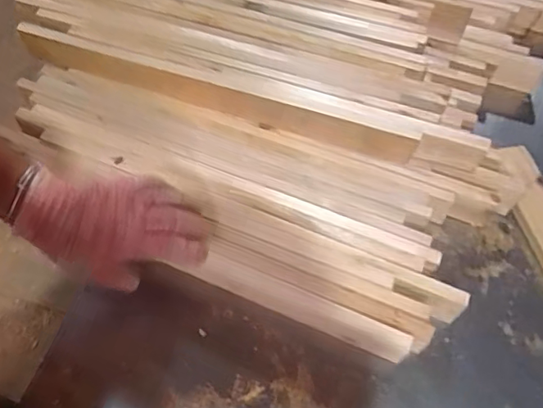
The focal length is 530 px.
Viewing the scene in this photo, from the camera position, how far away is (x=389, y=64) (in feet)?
2.12

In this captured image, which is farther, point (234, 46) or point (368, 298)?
point (234, 46)

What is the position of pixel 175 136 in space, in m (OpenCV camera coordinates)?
(-0.116, -0.081, 0.627)

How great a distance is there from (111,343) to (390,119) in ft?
1.26

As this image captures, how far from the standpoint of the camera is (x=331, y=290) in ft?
1.75

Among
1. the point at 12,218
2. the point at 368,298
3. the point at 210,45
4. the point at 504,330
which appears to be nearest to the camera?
the point at 12,218

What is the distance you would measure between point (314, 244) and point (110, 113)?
0.30 m

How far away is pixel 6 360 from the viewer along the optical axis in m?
1.25

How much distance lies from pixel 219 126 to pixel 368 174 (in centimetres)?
18.3

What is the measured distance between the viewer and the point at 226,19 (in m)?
0.68

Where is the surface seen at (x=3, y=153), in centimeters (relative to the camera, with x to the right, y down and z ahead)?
(-23.8, -4.5, 44.5)

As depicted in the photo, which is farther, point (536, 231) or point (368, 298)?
point (536, 231)

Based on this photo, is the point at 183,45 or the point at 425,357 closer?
the point at 425,357

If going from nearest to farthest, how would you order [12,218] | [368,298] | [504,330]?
[12,218] → [368,298] → [504,330]

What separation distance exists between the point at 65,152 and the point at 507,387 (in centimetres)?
53.0

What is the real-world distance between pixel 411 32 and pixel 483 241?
266 millimetres

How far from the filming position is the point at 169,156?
0.61 metres

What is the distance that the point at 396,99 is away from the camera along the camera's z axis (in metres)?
0.62

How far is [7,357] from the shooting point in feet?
4.11

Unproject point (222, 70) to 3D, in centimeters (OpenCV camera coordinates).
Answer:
(-5.9, -15.7, 62.6)

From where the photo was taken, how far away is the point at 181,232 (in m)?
0.50

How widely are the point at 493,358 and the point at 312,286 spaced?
0.20 m

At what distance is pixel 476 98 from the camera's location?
0.70m
